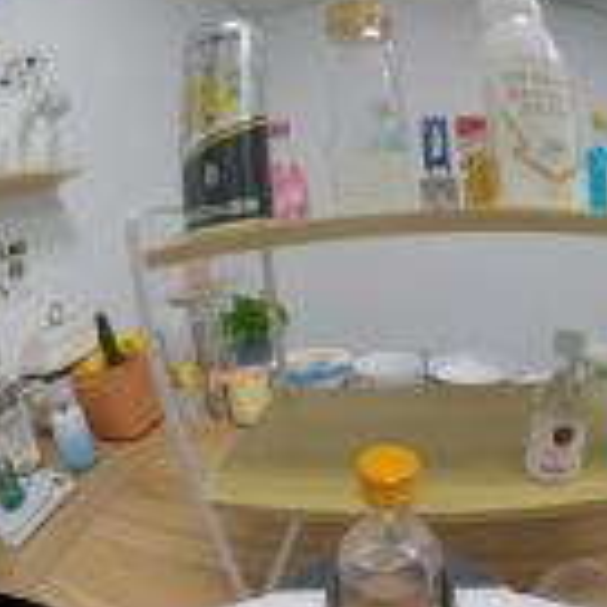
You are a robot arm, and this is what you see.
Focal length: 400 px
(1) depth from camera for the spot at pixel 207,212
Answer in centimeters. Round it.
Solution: 21 centimeters.
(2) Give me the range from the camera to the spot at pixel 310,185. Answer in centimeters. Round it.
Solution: 201 centimeters.
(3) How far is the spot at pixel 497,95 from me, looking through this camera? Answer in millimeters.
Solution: 165 millimeters.
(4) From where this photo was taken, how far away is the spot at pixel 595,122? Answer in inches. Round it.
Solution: 9 inches.
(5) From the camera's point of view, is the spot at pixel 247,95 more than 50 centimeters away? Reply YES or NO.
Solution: NO.
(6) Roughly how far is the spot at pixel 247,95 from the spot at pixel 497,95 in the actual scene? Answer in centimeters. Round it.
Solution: 14 centimeters.
